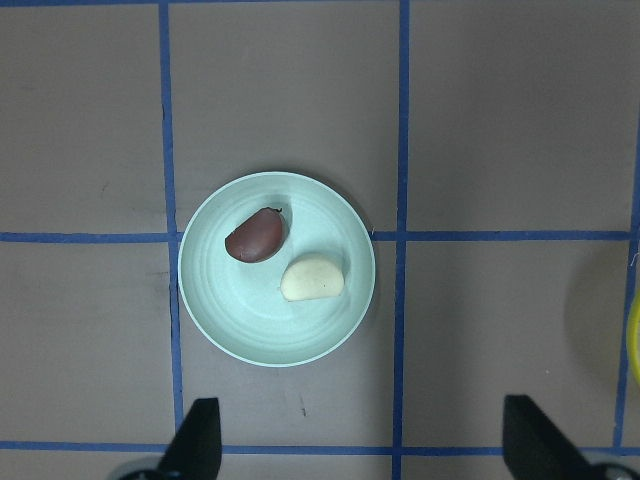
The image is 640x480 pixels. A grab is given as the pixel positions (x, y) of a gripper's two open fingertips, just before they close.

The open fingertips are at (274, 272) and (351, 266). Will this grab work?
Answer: Yes

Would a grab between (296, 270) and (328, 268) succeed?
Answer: No

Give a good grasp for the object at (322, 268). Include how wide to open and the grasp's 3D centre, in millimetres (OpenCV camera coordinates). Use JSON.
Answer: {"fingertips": [[309, 242], [316, 303]], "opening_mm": 64, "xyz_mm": [-12, 35, 480]}

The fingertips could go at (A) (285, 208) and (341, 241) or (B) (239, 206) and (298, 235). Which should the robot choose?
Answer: B

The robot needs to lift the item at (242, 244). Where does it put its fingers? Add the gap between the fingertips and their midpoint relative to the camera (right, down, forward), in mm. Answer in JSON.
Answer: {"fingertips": [[241, 211], [282, 259]], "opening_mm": 64, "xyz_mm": [-64, -4, 476]}

